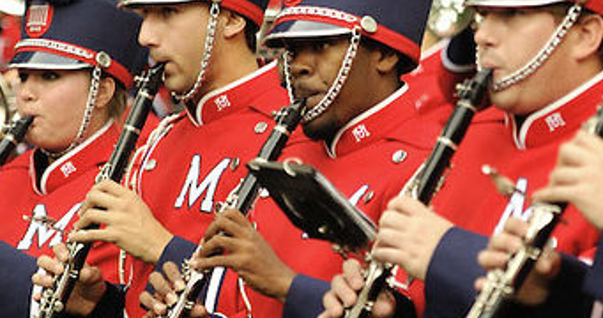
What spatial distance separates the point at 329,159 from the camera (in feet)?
39.9

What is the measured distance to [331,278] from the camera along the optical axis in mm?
11640

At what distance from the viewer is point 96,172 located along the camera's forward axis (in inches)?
558

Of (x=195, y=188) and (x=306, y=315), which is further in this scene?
(x=195, y=188)

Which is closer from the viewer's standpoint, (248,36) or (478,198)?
(478,198)

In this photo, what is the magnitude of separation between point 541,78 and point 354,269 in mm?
796

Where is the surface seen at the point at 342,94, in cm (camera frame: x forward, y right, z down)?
(1207, 14, -22)

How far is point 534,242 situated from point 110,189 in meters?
3.71

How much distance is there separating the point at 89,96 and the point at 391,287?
158 inches

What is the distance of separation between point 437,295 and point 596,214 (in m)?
1.24

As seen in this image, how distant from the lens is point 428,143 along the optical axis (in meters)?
11.7

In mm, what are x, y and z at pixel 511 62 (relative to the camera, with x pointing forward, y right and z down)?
(10373, 624, -286)

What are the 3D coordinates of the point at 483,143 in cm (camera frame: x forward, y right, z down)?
(1095, 57, -5)

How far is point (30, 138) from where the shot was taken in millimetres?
14555

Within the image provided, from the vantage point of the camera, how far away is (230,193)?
12.5 m

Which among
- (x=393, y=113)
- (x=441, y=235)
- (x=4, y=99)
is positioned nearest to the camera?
(x=441, y=235)

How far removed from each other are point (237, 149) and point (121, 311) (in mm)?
884

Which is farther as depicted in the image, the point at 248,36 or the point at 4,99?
the point at 4,99

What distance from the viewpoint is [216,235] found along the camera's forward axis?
11181mm

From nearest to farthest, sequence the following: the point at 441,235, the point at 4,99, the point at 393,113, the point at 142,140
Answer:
the point at 441,235 → the point at 393,113 → the point at 142,140 → the point at 4,99

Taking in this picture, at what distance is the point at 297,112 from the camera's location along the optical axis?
1188 cm

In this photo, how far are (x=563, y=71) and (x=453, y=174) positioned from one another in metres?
0.67

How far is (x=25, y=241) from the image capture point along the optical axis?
14069mm
